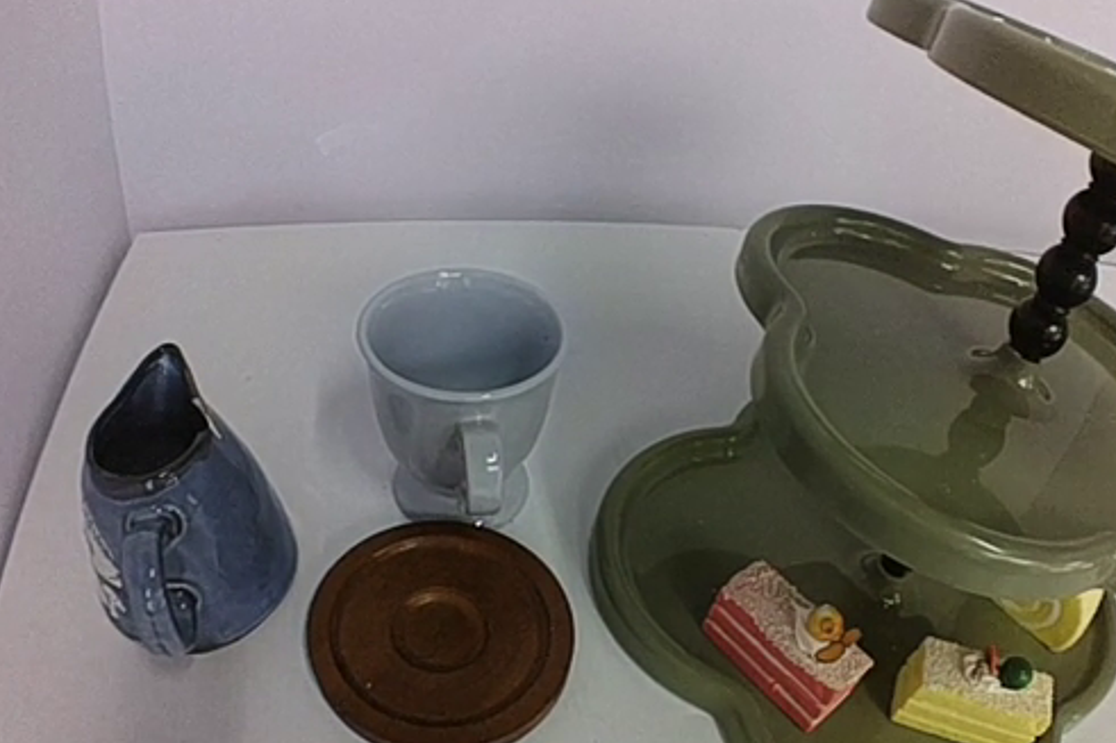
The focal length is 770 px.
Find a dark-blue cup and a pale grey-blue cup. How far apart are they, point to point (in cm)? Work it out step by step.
Dark-blue cup: at (189, 537), depth ~ 24.4 cm
Pale grey-blue cup: at (457, 344), depth ~ 33.8 cm
Gap across the image ~ 11.2 cm
Depth gap = 33.8 - 24.4 = 9.4 cm
Total distance = sqrt(gap across the image**2 + depth gap**2) = sqrt(11.2**2 + 9.4**2) = 14.6 cm
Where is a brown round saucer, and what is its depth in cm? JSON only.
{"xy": [437, 623], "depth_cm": 30.3}
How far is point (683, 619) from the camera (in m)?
0.329
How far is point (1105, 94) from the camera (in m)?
0.136
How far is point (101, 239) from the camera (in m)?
0.427
